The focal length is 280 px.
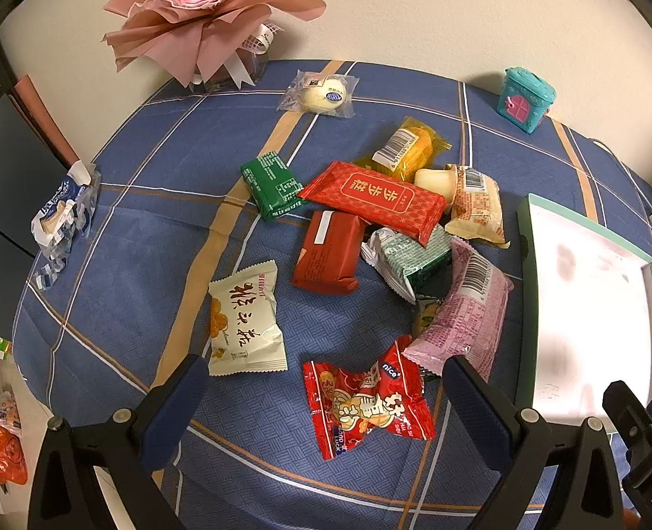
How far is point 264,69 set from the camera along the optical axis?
0.427 metres

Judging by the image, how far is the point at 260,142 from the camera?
316mm

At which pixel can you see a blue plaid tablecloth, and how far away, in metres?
(145,247), 0.263 metres

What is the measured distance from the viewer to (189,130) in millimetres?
354

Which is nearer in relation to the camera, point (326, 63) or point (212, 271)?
point (212, 271)

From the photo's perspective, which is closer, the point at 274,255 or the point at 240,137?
the point at 274,255

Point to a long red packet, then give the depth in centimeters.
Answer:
(374, 199), 22.6 centimeters

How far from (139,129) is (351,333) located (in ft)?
1.698

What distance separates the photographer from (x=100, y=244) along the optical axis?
0.276 m

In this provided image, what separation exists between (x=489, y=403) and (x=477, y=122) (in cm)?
39.2

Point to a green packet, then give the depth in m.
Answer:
[272,184], 0.252 m

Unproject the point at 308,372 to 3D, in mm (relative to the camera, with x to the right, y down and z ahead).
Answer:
(-13, 78, 190)

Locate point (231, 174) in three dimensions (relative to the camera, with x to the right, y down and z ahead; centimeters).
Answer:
(-10.9, -10.5, 29.5)

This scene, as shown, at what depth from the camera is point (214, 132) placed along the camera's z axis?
340 mm

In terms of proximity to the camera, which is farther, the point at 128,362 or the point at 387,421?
the point at 128,362

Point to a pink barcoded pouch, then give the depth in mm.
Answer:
(460,315), 149 mm

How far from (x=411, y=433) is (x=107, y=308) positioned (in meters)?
0.319

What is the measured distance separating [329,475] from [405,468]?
0.058 metres

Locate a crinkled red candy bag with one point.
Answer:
(365, 400)

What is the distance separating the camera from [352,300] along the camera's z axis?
0.730ft

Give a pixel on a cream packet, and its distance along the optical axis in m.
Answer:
(246, 325), 0.202 m

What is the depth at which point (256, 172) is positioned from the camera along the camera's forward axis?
0.853 feet

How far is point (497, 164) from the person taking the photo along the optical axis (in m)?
0.278
